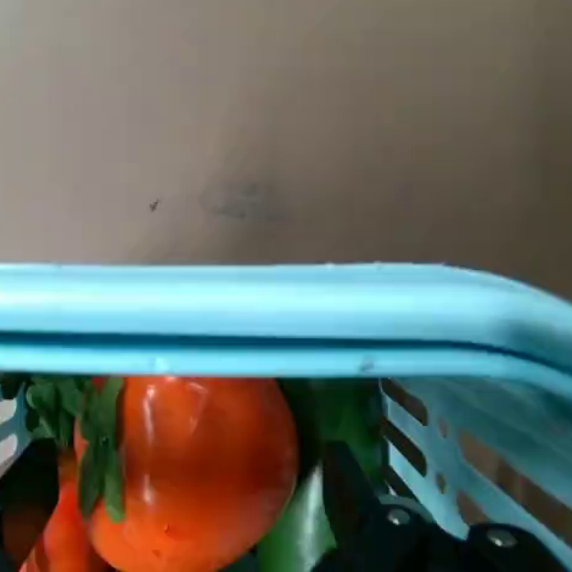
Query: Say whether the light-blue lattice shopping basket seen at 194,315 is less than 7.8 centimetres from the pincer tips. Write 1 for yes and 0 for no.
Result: 0
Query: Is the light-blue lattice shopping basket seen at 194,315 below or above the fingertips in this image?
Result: above
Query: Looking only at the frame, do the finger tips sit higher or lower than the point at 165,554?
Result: higher
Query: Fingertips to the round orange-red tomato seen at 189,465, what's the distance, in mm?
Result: 17
